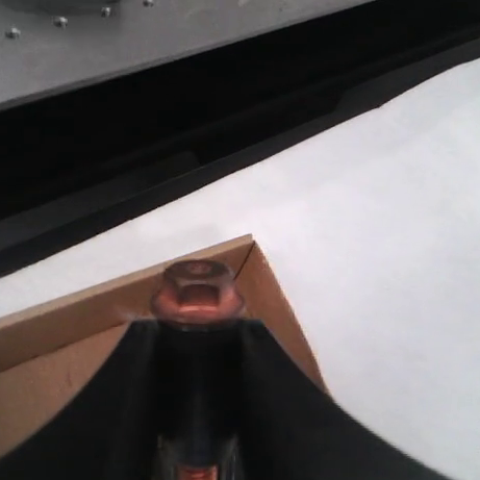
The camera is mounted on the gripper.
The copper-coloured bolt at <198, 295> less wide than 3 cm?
Yes

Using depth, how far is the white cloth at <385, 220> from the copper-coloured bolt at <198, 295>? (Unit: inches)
About 9.3 in

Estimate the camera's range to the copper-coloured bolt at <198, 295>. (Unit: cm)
About 10.4 cm

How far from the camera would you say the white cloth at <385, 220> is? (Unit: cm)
About 31.0 cm

